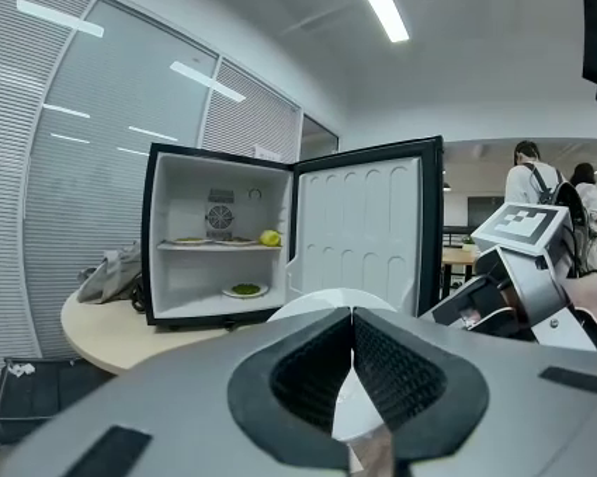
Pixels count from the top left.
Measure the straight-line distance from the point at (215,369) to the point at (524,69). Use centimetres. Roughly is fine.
348 cm
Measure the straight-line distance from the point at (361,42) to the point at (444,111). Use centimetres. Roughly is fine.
155 cm
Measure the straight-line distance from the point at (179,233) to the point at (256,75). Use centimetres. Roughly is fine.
187 cm
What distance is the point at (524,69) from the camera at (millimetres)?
Around 1096 mm.
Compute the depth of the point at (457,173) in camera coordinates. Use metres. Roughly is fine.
It's 2.88 m away.
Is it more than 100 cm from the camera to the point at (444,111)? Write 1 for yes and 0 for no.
1
